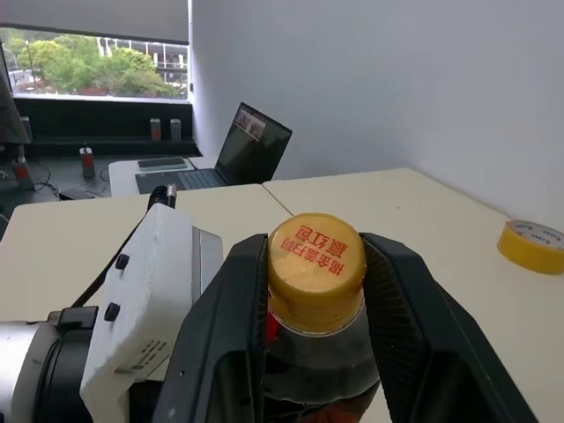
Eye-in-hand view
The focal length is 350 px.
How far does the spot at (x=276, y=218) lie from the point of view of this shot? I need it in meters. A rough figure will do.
Roughly 0.51 m.
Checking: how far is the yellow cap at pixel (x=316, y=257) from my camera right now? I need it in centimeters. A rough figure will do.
9 cm.
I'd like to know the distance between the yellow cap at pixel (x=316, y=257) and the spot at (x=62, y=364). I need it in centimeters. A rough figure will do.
Estimated: 11 cm.
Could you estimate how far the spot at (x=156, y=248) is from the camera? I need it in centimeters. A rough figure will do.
The camera is 10 cm from the spot at (x=156, y=248).
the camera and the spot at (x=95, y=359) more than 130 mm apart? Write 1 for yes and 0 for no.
0
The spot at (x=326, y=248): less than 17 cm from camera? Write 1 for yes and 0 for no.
1
